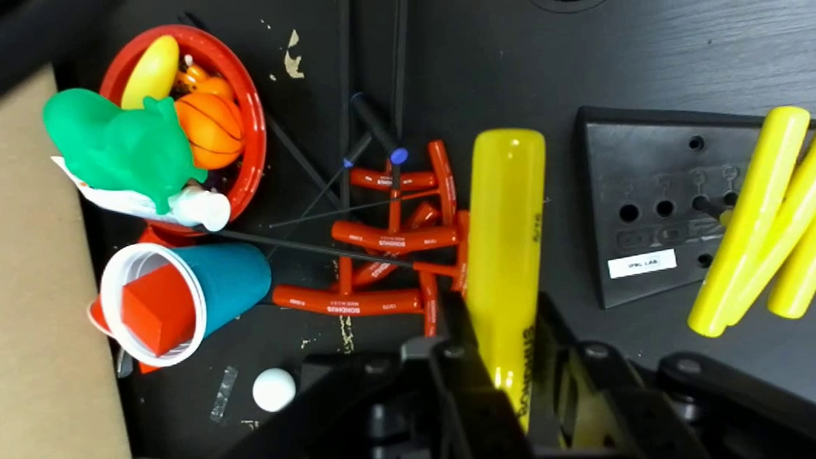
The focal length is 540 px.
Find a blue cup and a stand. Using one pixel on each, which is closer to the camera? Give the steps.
Blue cup: at (230, 281), depth ≈ 45.5 cm
Stand: at (611, 236), depth ≈ 36.3 cm
Depths: 36.3 < 45.5
Closer: stand
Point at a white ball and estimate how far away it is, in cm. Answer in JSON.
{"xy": [274, 391], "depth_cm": 50.8}
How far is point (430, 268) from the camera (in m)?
0.439
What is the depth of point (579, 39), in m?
0.390
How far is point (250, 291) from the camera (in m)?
0.487
